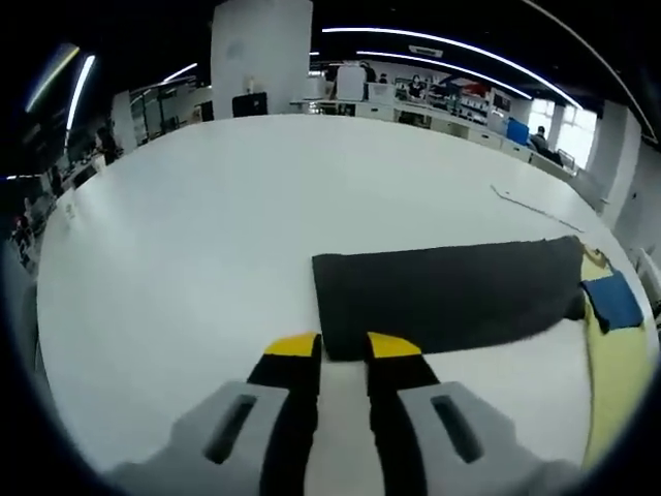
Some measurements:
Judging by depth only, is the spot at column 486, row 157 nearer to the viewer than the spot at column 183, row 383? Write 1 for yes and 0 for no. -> 0
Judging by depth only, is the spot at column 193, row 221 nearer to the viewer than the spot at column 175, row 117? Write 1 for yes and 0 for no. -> 1
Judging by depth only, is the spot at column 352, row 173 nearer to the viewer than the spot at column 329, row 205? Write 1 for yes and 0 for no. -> 0
